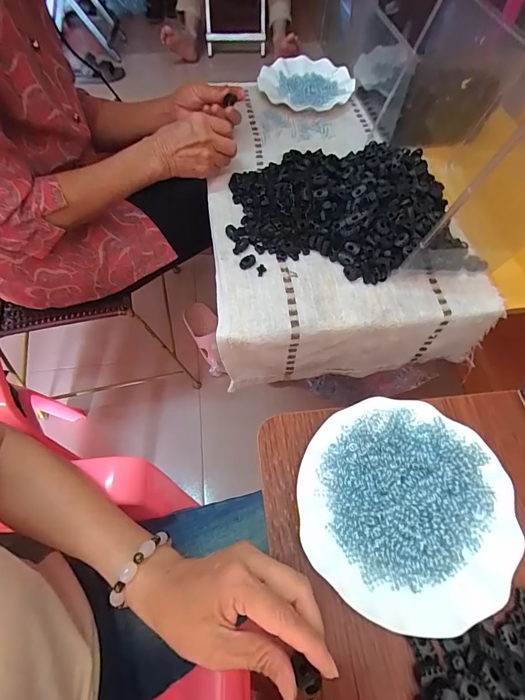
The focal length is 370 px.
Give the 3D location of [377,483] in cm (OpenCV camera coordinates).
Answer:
(10.0, 11.6, 32.2)

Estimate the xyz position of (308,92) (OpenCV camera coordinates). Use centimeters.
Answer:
(8.5, -47.0, 67.3)

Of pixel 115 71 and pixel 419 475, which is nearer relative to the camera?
pixel 419 475

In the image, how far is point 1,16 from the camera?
16.50 inches

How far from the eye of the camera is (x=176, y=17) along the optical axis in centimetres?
138.5

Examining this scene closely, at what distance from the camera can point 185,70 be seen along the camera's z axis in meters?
1.523

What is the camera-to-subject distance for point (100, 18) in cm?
153.0

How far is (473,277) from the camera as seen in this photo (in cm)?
50.4

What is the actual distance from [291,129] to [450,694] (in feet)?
2.449

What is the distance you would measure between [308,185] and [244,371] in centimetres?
28.8

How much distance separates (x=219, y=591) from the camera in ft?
0.796

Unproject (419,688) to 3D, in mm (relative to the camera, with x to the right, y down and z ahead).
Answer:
(119, 256, 278)

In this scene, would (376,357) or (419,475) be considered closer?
(419,475)

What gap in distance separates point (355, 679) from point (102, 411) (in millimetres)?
779

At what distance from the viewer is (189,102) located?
1.937 feet

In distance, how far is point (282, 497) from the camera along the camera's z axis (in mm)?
354

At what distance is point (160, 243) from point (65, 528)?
458 mm

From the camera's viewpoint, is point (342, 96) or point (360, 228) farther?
point (342, 96)

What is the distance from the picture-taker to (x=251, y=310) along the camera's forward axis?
0.473 m

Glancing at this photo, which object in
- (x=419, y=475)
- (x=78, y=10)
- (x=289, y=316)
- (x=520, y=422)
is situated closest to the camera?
(x=419, y=475)

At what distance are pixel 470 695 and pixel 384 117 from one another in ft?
2.359

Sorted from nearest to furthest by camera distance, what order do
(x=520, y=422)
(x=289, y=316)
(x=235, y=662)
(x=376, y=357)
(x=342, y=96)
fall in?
(x=235, y=662) < (x=520, y=422) < (x=289, y=316) < (x=376, y=357) < (x=342, y=96)

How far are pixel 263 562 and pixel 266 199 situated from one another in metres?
0.464
